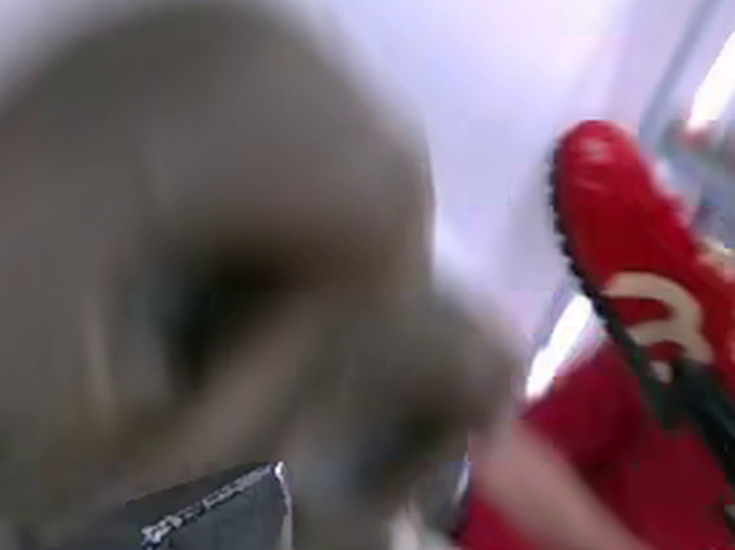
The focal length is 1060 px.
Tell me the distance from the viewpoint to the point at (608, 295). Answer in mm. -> about 475 mm
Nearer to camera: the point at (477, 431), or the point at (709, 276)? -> the point at (477, 431)
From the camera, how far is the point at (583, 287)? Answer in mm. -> about 481 mm
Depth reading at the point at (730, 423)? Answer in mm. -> about 449 mm
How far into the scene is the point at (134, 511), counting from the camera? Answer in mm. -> about 83 mm
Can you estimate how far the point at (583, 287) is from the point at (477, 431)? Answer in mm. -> about 204 mm
